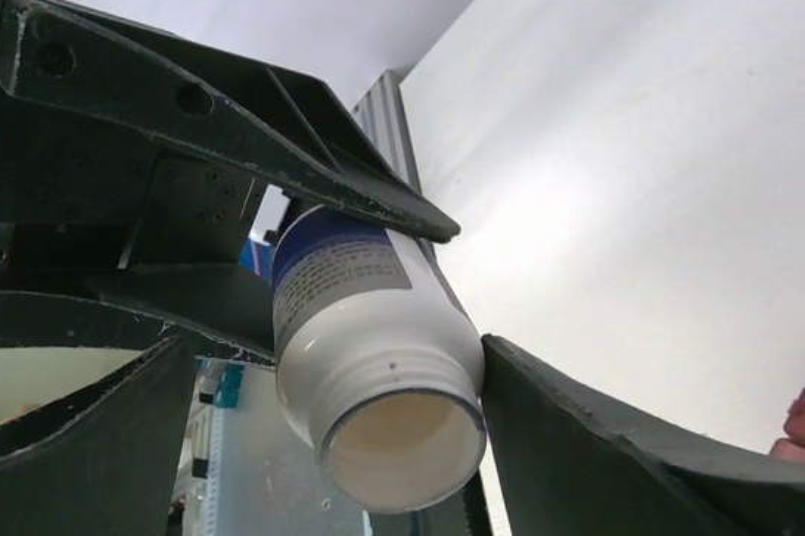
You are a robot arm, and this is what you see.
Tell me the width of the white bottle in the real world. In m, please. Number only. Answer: 0.047
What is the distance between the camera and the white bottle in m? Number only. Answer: 0.119
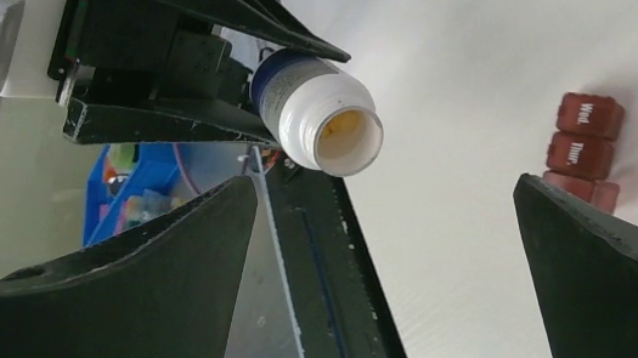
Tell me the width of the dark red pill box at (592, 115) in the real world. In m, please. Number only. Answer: 0.029
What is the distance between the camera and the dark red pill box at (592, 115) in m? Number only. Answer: 0.324
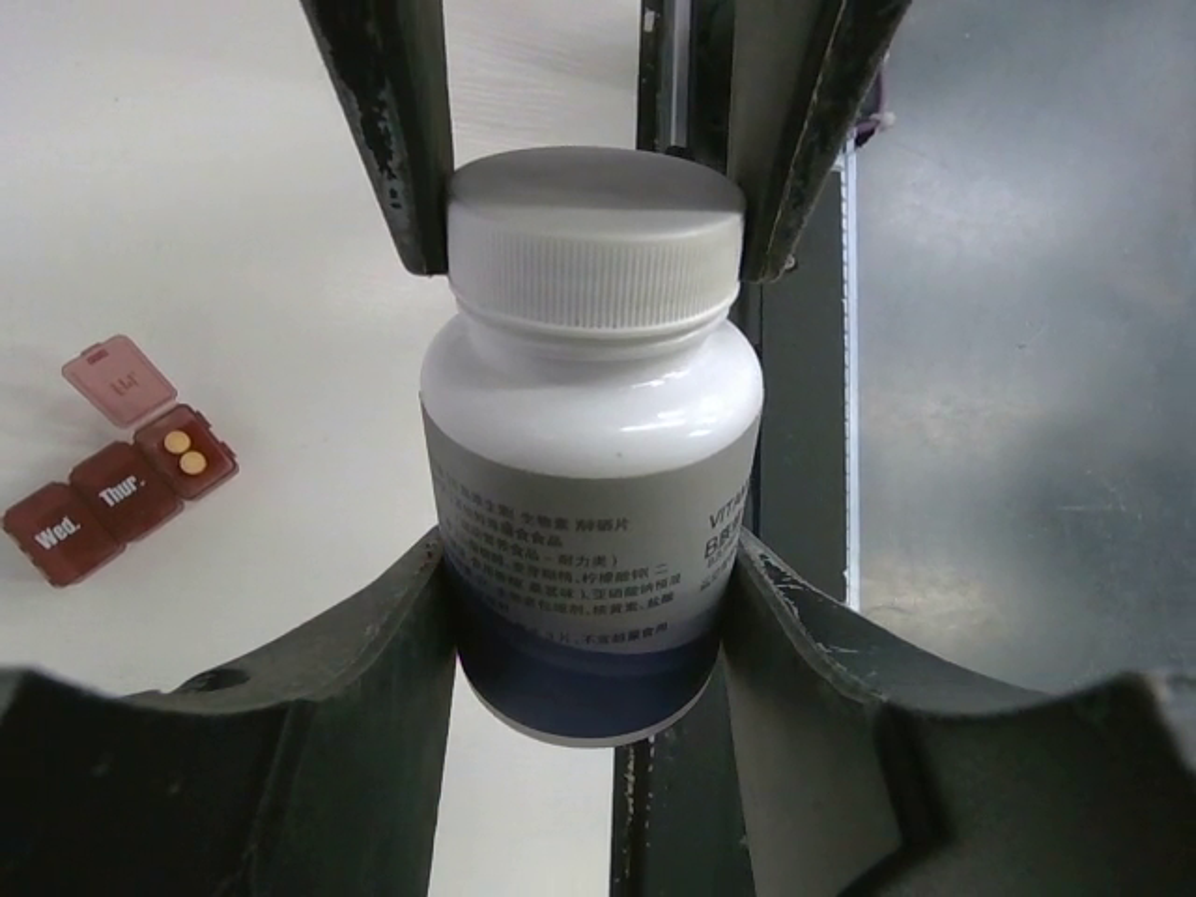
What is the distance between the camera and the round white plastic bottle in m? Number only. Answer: 0.093
